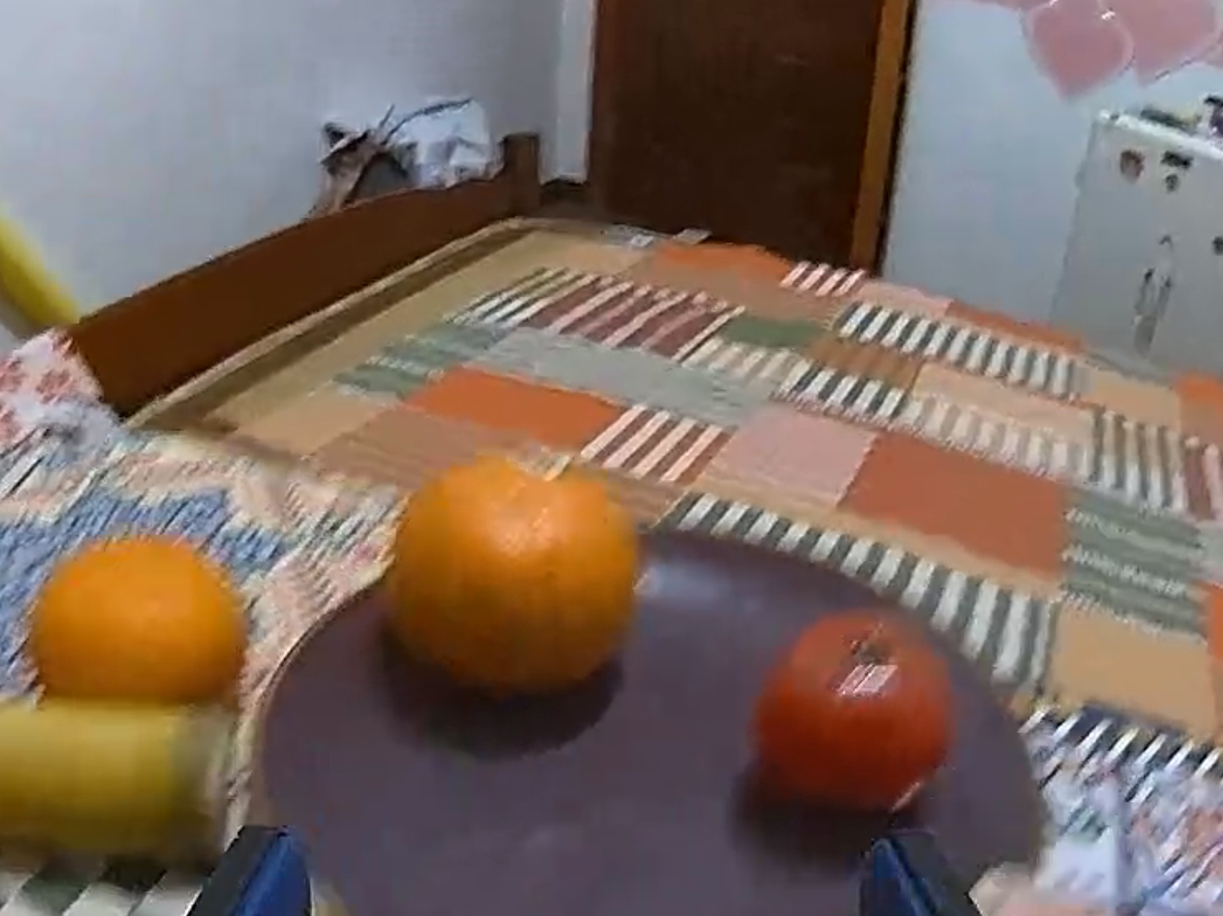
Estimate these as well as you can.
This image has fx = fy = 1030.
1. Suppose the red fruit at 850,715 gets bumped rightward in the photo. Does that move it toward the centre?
no
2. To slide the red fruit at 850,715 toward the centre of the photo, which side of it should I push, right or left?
right
